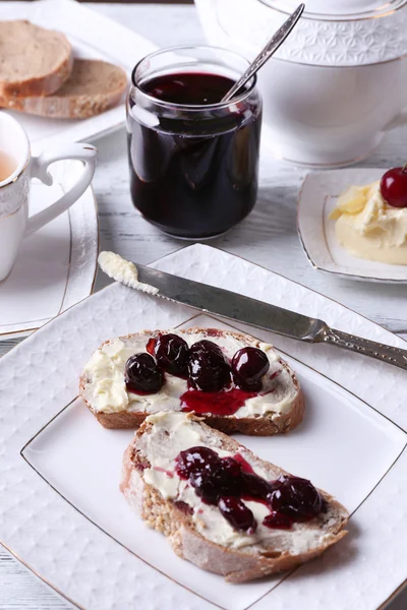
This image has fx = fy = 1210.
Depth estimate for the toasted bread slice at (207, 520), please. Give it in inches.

21.5in

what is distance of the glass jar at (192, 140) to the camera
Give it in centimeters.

69.6cm

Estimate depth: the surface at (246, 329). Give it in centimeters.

67.1cm

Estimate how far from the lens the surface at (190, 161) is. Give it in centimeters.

70.7cm

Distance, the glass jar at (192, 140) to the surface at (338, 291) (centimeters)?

12.7cm

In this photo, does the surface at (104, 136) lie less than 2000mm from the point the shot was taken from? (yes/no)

yes

